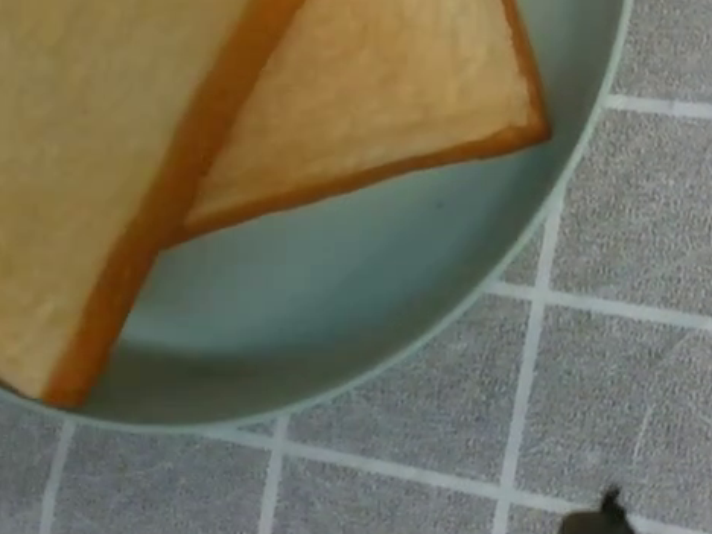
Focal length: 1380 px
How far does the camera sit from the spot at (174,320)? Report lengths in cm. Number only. 28.8
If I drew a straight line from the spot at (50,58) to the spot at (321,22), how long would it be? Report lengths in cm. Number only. 5.1
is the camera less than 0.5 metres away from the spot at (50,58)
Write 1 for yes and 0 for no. 1
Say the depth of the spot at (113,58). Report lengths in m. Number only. 0.258
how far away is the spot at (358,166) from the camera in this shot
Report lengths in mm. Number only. 259
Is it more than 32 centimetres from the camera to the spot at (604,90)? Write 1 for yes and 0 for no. 0
